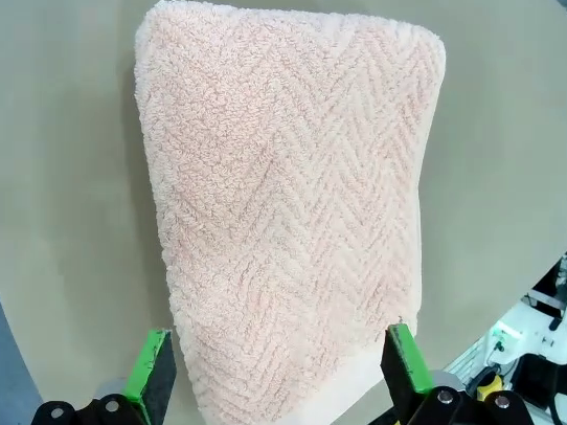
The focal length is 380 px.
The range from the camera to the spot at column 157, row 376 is 11.6 centimeters.
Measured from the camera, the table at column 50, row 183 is 17.3 centimeters away.
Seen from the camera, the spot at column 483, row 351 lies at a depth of 90.0 centimeters.
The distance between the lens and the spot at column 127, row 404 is 9.2 centimeters.
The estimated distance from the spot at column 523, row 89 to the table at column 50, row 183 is 57.5 centimeters.
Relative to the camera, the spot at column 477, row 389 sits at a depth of 94.3 centimeters.
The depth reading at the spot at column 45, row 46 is 15.4 centimeters.
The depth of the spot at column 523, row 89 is 45.7 centimeters.
